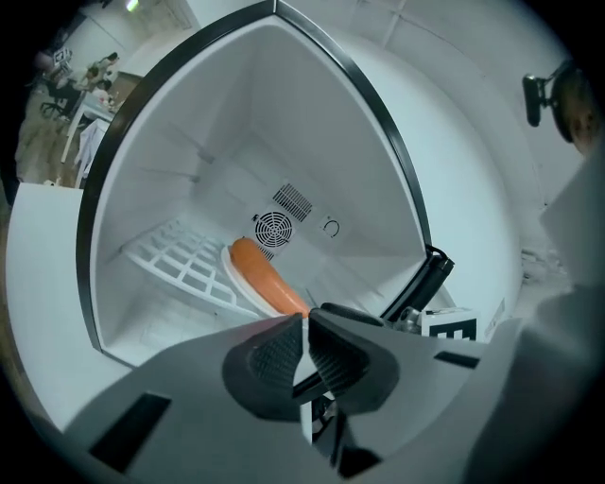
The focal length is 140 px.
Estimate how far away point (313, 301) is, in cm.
35.0
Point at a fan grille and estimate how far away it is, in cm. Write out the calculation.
Pixel: (274, 227)
Edges: (255, 229), (292, 229)
Size in pixels = 292 - 255 = 37 px
Real size: about 8.4 cm
Distance = focal length * real size / size in pixels = 140 * 8.4 / 37 = 31.8 cm
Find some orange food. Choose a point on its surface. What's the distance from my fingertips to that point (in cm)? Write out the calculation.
Where the fingertips would meet: at (312, 308), depth: about 11.0 cm
Orange food: at (249, 259), depth: about 22.2 cm
Ahead = object depth - fingertip depth = 22.2 - 11.0 = 11.2 cm
Right of the fingertips: about -9.5 cm
Down from the fingertips: about -2.6 cm
Total distance = sqrt(ahead^2 + right^2 + down^2) = sqrt(11.2^2 + (-9.5)^2 + (-2.6)^2) = 14.9 cm
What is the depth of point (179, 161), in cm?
11.1
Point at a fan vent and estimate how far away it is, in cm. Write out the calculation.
Pixel: (288, 197)
Edges: (279, 190), (307, 214)
Size in pixels = sqrt((307 - 279)^2 + (214 - 190)^2) = 37 px
Real size: about 8.5 cm
Distance = focal length * real size / size in pixels = 140 * 8.5 / 37 = 32.2 cm
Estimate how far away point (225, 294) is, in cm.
16.5
